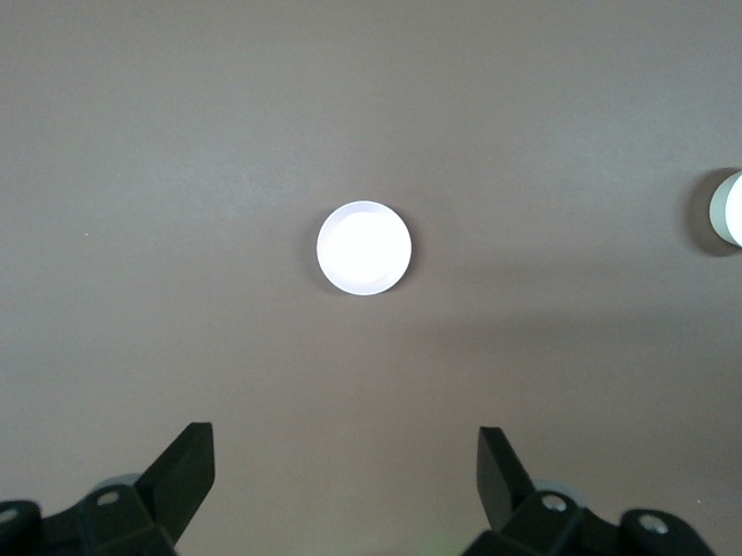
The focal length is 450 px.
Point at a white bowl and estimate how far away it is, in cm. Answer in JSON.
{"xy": [364, 243], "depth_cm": 60.6}
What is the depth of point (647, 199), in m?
0.594
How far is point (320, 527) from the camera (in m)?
0.659
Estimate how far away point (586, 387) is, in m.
0.623
